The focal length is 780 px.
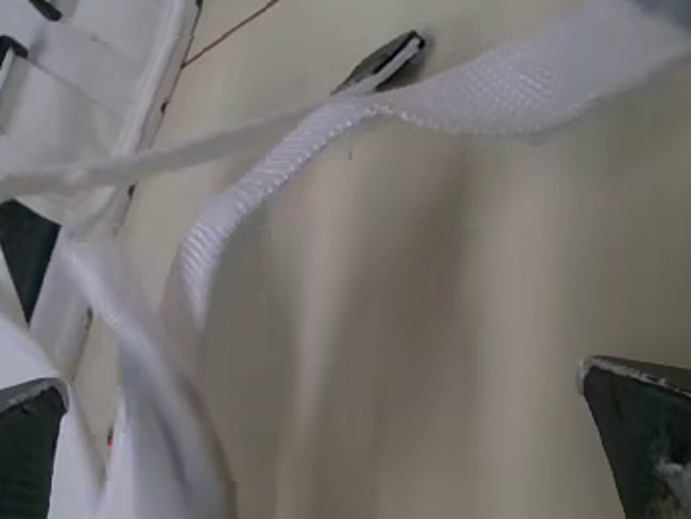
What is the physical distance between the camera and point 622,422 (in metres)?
0.096

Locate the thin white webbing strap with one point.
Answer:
(525, 66)

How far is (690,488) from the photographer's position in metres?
0.079

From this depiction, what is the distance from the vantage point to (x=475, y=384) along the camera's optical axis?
159 mm

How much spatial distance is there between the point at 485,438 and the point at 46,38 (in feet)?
0.773

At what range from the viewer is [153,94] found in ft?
1.008

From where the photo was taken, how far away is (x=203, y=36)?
31.1 centimetres

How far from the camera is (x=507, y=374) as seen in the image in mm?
154

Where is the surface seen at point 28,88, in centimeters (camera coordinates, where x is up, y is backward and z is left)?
(6.6, -29.4, 12.2)

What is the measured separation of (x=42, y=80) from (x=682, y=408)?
0.276 metres

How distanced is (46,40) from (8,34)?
1.4cm

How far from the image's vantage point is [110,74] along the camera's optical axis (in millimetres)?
305

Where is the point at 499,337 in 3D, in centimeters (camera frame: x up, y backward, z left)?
(-1.6, -15.9, -3.1)

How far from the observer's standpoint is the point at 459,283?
6.73 inches
